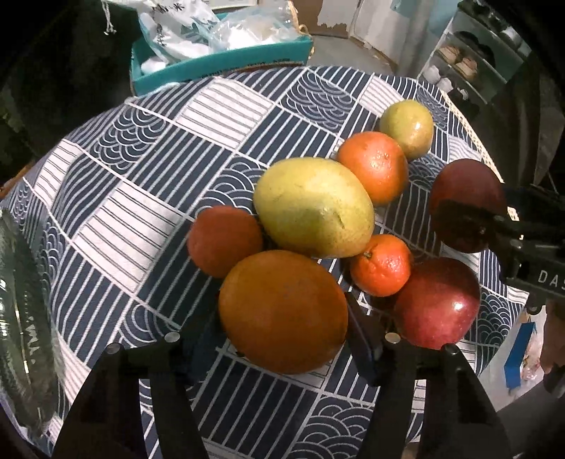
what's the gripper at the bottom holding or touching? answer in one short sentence it has a round orange fruit between its fingers.
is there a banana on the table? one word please no
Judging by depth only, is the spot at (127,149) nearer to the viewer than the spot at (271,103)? yes
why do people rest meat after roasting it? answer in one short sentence resting helps the meat hold on to its juices when it's cut.
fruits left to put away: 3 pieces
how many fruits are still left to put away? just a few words 3 pieces
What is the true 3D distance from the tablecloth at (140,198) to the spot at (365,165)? ~17.6 centimetres
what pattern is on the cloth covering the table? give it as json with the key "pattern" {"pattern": "patchwork of stripes and wave-like arcs"}
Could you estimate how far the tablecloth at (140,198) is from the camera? ~14.7 centimetres
